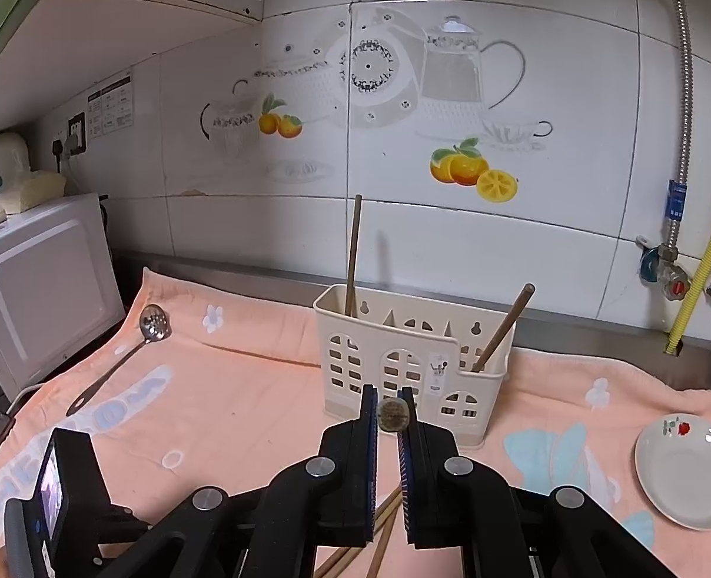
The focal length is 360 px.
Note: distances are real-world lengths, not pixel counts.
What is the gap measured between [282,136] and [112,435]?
0.43m

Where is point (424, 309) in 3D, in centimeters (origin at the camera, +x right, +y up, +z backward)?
(7.2, -2.1, -37.5)

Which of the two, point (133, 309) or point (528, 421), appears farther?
point (133, 309)

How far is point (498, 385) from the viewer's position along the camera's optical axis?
317 mm

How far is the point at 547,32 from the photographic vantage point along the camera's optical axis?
27.3 cm

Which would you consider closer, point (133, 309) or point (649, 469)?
point (649, 469)

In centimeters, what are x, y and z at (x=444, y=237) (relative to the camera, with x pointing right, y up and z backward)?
(10.4, 6.1, -41.3)

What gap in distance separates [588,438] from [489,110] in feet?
1.31

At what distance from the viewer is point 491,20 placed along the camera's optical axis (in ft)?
0.95

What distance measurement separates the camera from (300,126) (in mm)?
416

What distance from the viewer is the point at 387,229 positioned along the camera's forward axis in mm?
434

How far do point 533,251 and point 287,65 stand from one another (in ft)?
1.23

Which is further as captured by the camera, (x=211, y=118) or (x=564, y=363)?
(x=211, y=118)

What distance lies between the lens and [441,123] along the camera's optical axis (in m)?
0.36

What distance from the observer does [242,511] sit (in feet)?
0.22

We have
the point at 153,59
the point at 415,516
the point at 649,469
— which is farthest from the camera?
the point at 153,59

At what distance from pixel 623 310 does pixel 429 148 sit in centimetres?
31.0

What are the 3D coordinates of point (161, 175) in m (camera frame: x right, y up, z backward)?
(-0.325, 0.191, -0.523)

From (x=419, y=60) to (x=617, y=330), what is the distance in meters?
0.39

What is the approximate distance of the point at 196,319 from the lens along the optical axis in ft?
1.80

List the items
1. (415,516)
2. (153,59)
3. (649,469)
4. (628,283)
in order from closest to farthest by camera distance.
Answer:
1. (415,516)
2. (649,469)
3. (628,283)
4. (153,59)

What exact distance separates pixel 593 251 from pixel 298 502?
415mm

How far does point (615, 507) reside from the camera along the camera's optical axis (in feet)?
0.82
